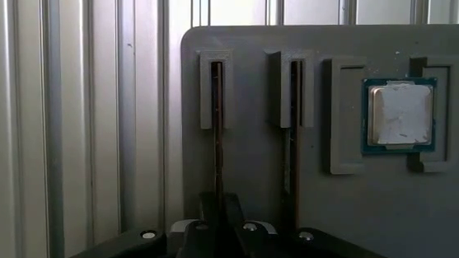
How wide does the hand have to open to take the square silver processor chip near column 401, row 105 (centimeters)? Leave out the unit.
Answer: 3.2
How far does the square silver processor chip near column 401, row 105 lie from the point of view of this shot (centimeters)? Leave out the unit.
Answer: 15.6
